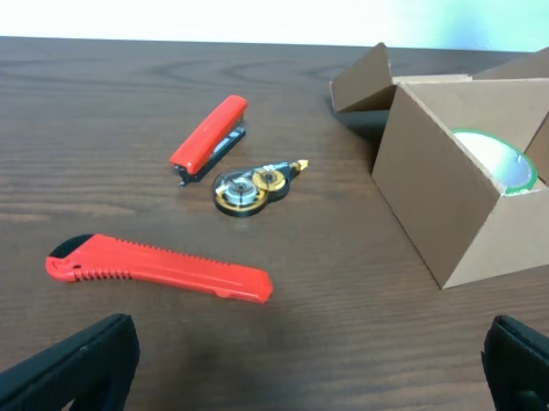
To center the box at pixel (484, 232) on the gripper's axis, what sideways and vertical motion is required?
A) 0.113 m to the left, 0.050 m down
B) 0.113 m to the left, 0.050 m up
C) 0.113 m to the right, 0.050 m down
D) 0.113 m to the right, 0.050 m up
C
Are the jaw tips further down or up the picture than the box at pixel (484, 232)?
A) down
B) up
A
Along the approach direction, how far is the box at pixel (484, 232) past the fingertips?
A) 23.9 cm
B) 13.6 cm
B
